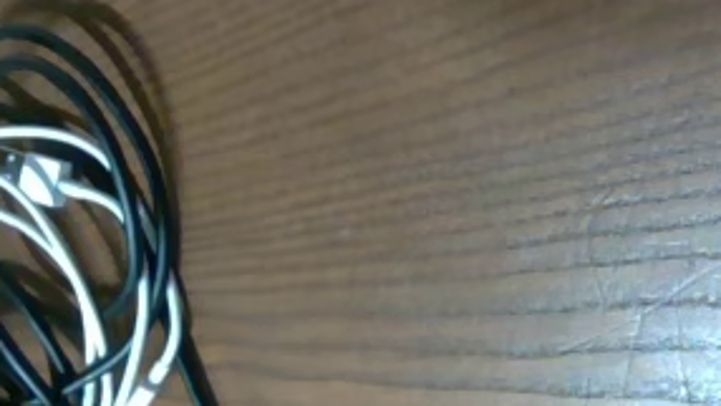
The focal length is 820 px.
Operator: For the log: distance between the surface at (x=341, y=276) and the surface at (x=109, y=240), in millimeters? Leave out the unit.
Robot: 86
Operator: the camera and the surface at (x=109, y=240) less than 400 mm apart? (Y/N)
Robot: Y.
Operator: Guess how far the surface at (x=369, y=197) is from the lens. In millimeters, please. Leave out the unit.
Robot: 188
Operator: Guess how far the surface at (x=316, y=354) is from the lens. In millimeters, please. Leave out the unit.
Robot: 208
